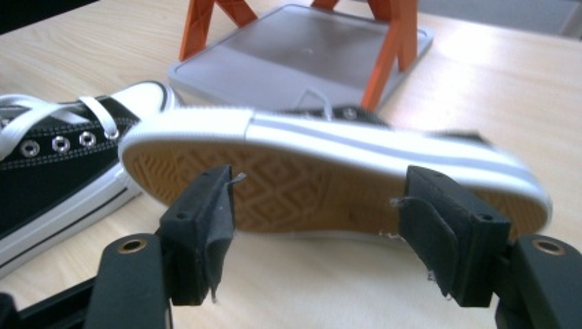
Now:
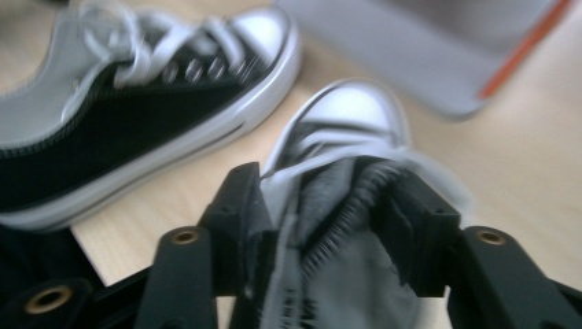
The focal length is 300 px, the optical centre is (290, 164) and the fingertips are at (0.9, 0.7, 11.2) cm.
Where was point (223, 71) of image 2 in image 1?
[96, 137]
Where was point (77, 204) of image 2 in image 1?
out of view
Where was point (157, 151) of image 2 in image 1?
[23, 228]
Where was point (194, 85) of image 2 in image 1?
[64, 154]
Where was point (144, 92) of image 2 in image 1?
[3, 167]
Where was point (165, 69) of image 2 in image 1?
[22, 143]
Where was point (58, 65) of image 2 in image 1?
out of view
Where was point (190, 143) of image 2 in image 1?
[64, 215]
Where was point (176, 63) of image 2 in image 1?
[37, 136]
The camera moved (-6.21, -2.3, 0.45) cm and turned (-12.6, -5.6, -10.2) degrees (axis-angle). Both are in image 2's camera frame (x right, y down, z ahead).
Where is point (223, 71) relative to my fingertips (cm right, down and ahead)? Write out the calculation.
In image 1: (96, 137)
Lens distortion: small
Without the rotation = (96, 137) rotated by (12.6, 5.6, 10.2) degrees = (139, 40)
Shift in x = 139 − 223 = -84 px
Pixels from centre = 139 − 290 = -151 px
Depth = (focal length × move right − pixels from centre × move ahead) ÷ shift = (300 × (-6.21) − (-151) × 0.45) ÷ (-84) = (-1863 − (-67.95)) ÷ (-84) = -1795.05 ÷ (-84) = 21.4 cm
Right of the camera = (x − centre x) × depth ÷ focal length = (223 − 290) × 21.4 ÷ 300 = -4.8 cm
Down from the camera = (y − centre y) × depth ÷ focal length = (71 − 164) × 21.4 ÷ 300 = -6.6 cm
Offset = (right, down, depth) − fingertips = (-4.8, -6.6, 21.4) − (0.9, 0.7, 11.2) = (-5.7, -7.3, 10.2) cm
Would the fingertips close on that exact spot? no
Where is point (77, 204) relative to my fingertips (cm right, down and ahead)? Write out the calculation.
In image 1: out of view, so can't triangulate
Estimated depth ≈ 18.8 cm
Right of the camera ≈ -13.5 cm
Down from the camera ≈ 2.6 cm
Offset = (right, down, depth) − fingertips = (-13.5, 2.6, 18.8) − (0.9, 0.7, 11.2) = (-14.4, 1.9, 7.6) cm
Would the fingertips close on that exact spot? no
